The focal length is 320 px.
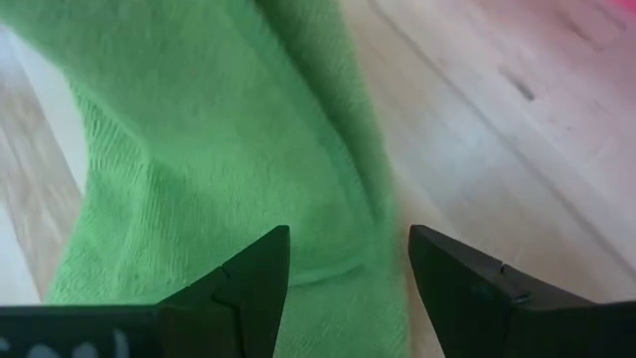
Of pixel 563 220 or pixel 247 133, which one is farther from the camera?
pixel 247 133

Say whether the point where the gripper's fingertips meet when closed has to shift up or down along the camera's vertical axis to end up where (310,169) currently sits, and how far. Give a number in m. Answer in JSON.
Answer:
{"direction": "up", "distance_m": 0.023}

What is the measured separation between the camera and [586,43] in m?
0.11

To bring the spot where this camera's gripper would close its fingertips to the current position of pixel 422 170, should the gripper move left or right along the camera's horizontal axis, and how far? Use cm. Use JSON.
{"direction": "right", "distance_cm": 2.8}

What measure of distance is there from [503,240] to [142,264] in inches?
5.77

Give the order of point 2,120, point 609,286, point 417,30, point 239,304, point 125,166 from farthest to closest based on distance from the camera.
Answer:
point 2,120 → point 125,166 → point 417,30 → point 609,286 → point 239,304

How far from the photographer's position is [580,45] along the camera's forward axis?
0.367ft

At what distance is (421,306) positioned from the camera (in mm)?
114

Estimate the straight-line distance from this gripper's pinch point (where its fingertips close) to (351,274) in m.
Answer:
0.02

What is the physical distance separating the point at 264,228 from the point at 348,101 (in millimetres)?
61

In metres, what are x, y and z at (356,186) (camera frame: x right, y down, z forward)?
(0.014, 0.002, 0.125)

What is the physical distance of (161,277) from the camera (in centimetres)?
14.0

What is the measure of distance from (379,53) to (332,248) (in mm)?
80

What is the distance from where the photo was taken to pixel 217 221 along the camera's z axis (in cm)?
13.7

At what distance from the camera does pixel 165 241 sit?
14.1 centimetres

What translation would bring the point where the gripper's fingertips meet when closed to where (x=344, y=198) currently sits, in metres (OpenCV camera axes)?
(-0.001, -0.012, 0.015)

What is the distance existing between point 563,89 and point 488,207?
4.9 centimetres

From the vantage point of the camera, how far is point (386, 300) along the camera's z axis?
4.56 inches

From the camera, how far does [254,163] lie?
0.14m

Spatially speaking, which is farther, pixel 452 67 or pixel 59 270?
pixel 59 270

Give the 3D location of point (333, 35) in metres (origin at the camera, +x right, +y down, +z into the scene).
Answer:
(0.006, -0.060, 0.132)

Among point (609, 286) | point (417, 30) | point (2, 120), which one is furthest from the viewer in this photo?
point (2, 120)

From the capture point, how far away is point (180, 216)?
141 millimetres

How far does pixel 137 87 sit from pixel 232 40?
4.8 cm

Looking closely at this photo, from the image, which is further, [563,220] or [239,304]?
[563,220]

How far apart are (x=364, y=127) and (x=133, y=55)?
10.5 cm

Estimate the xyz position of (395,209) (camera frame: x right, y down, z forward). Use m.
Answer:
(0.028, 0.011, 0.121)
